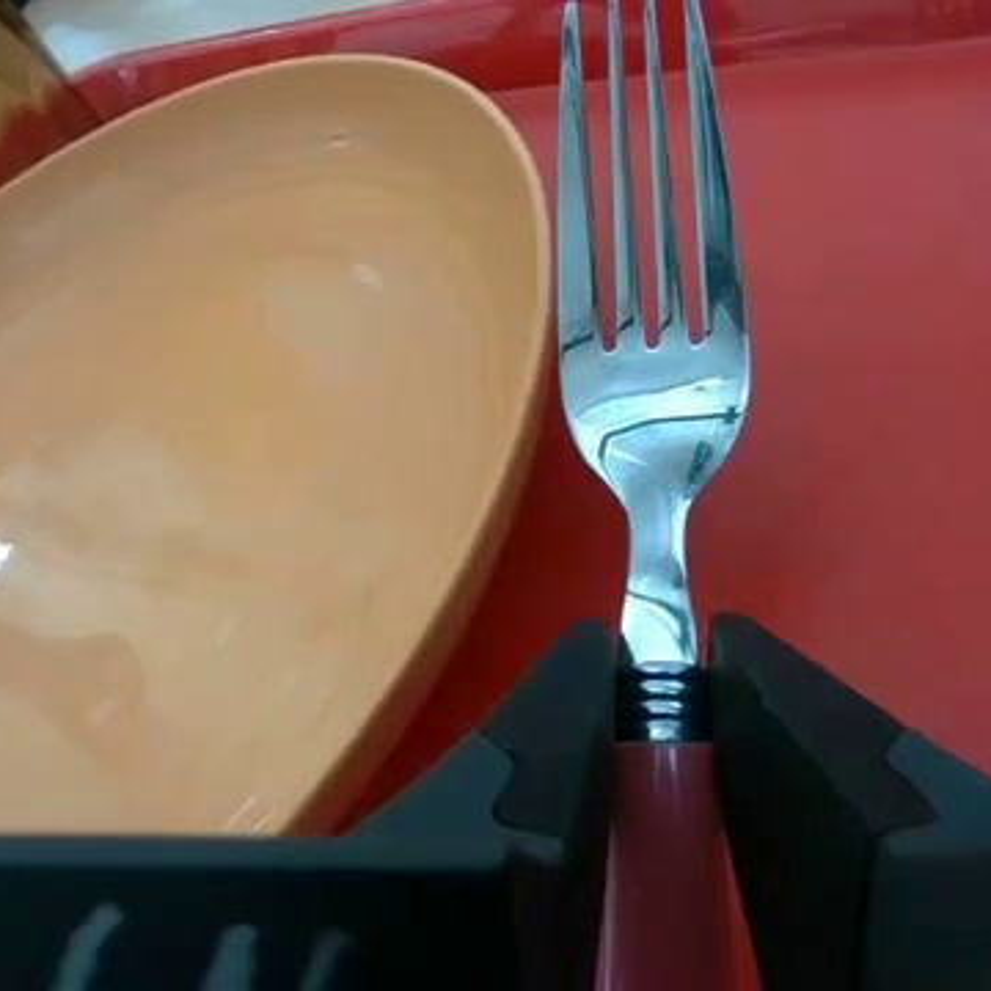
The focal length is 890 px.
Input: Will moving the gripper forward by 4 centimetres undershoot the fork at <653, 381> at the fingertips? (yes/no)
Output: no
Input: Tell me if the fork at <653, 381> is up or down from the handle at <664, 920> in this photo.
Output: up
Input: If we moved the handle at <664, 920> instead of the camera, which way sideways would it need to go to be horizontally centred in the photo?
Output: left
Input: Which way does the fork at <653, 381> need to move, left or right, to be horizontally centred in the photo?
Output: left
